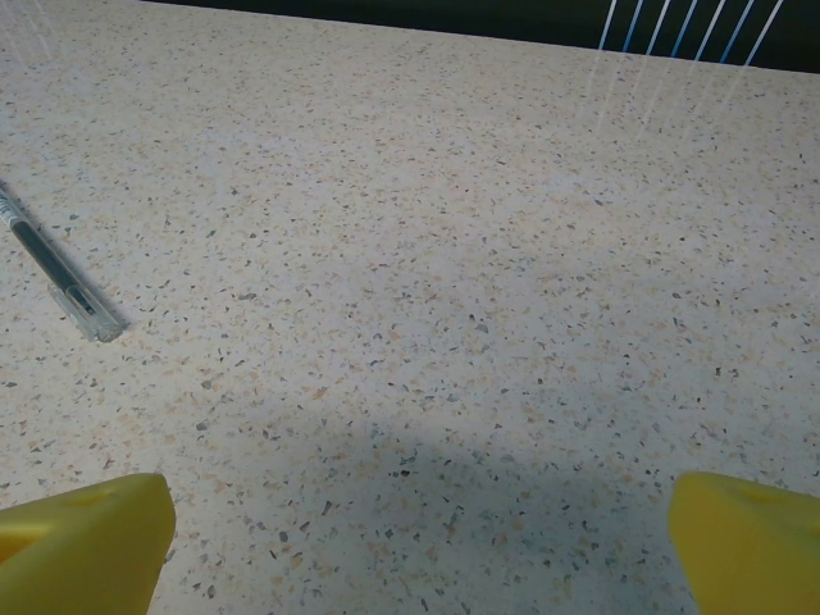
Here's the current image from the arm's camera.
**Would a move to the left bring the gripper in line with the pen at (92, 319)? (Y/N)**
Y

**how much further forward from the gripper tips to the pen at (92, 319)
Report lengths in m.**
Approx. 0.116 metres

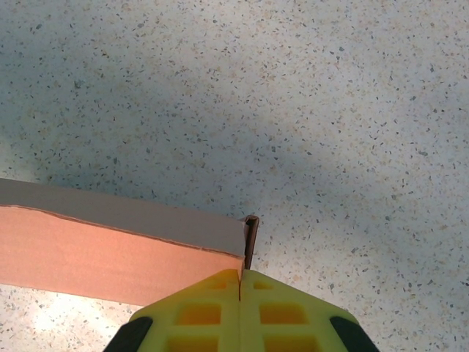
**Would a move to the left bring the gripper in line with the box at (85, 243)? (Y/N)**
Y

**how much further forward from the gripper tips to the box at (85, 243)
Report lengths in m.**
Approx. 0.015 metres

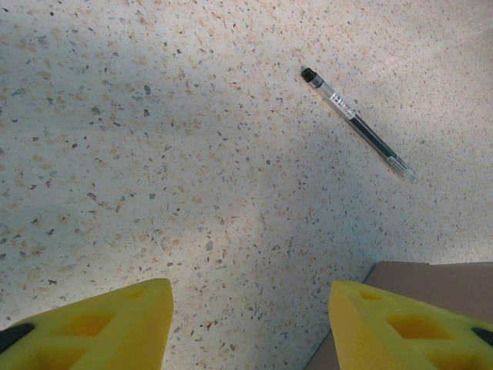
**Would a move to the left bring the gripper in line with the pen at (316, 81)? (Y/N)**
N

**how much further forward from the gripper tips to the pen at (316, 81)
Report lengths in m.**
Approx. 0.152 metres

